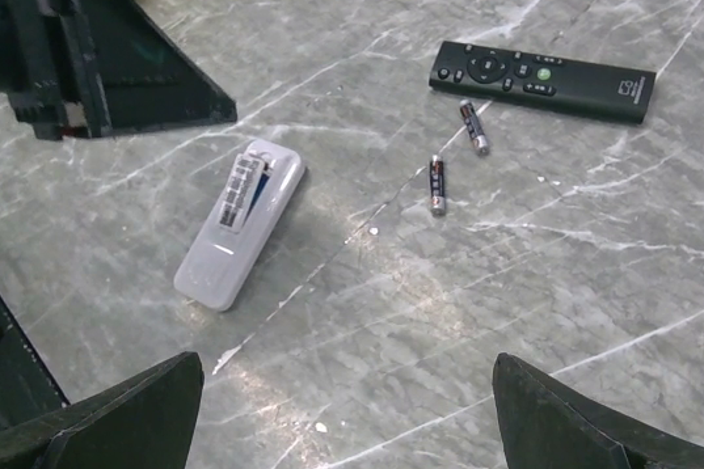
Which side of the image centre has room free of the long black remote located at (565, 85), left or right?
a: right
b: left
b
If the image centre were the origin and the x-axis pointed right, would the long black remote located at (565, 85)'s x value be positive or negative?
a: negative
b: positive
b
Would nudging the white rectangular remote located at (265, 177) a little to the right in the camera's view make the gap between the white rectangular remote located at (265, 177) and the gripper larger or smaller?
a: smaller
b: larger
a
